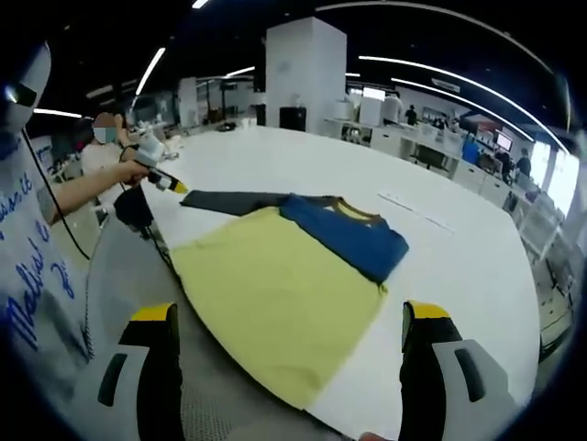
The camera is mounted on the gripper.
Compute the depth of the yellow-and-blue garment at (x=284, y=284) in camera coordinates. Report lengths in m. 0.311
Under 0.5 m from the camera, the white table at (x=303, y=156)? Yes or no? No
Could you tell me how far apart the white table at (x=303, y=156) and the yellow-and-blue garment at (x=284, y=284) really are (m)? 0.688
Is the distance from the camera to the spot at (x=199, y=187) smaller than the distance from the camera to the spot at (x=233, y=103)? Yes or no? Yes
